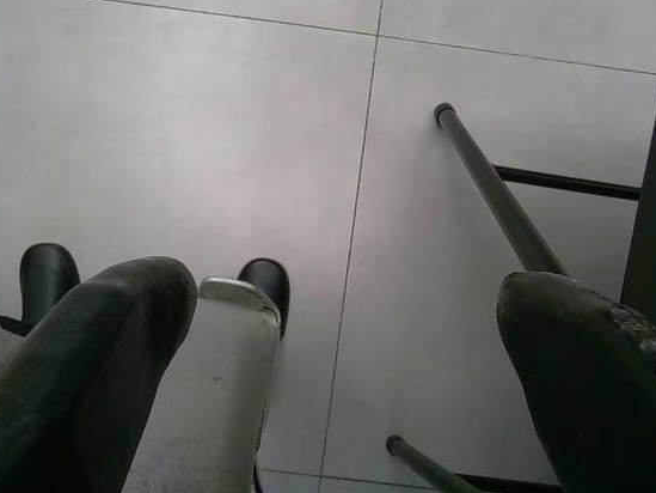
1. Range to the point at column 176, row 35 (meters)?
0.612 m
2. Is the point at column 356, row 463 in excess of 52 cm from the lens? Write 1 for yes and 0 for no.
1
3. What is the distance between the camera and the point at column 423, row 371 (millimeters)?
650 mm
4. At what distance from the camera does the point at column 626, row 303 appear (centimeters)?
25.5 cm
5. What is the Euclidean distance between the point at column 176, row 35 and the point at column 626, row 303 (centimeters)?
58.2 cm
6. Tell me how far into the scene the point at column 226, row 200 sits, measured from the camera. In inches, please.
24.5 in
